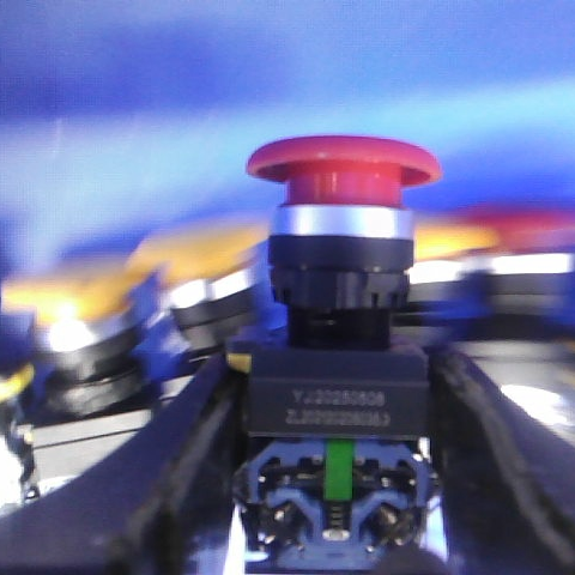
Let me know the length of the red-capped push button at pixel (355,170). Report lengths in cm. Round it.
Around 3 cm
width of the red-capped push button at pixel (355,170) in cm? Round it.
Around 1 cm
Tell me the distance from the viewpoint to the red-capped push button at pixel (355,170). Report lengths in cm. Round it.
Around 10 cm
